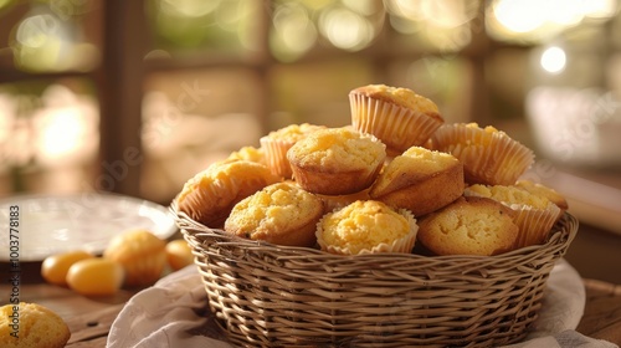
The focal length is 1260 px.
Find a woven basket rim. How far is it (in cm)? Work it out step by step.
Position in the image: (314, 251)
Endpoints: (180, 229), (568, 244)
Span in pixels = sqrt((568 - 180)**2 + (244 - 229)**2) = 388 px
Actual span ~ 25.0 cm
Depth = focal length * actual span / span in pixels = 1260 * 25.0 / 388 = 81.2 cm
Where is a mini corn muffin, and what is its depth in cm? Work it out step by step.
Position in the image: (483, 153)
Endpoints: (434, 133), (525, 169)
Span in pixels = sqrt((525 - 434)**2 + (169 - 133)**2) = 98 px
Actual span ~ 6.6 cm
Depth = focal length * actual span / span in pixels = 1260 * 6.6 / 98 = 84.9 cm
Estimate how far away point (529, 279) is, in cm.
80.5
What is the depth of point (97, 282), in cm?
96.1
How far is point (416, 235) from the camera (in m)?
0.797
